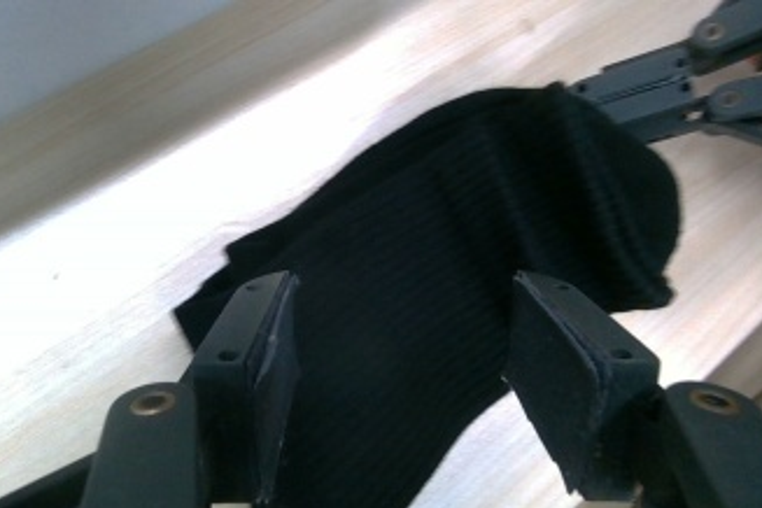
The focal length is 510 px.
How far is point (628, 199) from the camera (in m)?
0.124
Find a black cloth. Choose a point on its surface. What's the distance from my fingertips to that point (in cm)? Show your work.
Where the fingertips would meet: pixel (400, 308), depth: about 11.2 cm
Black cloth: pixel (509, 185), depth: about 13.4 cm
Forward = object depth - fingertip depth = 13.4 - 11.2 = 2.2 cm
Right of the fingertips: about 3.1 cm
Down from the fingertips: about -3.2 cm
Straight-line distance = sqrt(forward^2 + right^2 + down^2) = sqrt(2.2^2 + 3.1^2 + (-3.2)^2) = 5.0 cm
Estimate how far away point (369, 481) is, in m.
0.112
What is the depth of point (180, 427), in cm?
6.3
